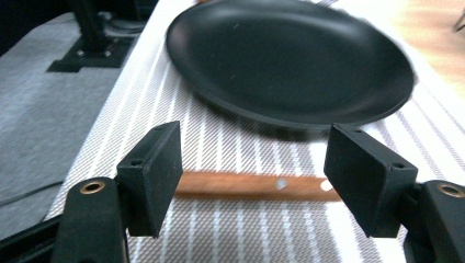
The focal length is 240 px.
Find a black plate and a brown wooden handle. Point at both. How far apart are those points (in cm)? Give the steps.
Black plate: pixel (281, 59), depth ≈ 23.3 cm
Brown wooden handle: pixel (202, 185), depth ≈ 12.9 cm
Difference in the image plane ≈ 11.9 cm
Depth difference = 23.3 − 12.9 = 10.4 cm
Straight-line distance = √(difference in the image plane² + depth difference²) = √(11.9² + 10.4²) = 15.8 cm
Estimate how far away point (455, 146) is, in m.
0.176
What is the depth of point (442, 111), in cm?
20.2
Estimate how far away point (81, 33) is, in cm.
116.5
